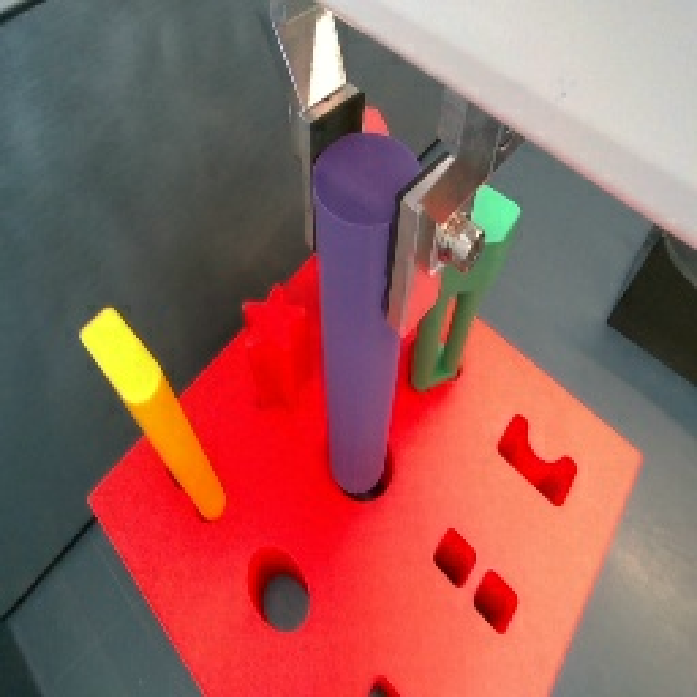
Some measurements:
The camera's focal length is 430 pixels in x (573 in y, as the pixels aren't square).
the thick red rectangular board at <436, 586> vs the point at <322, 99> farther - The thick red rectangular board at <436, 586>.
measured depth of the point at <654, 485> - 29.4 centimeters.
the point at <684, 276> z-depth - 29.4 centimeters.
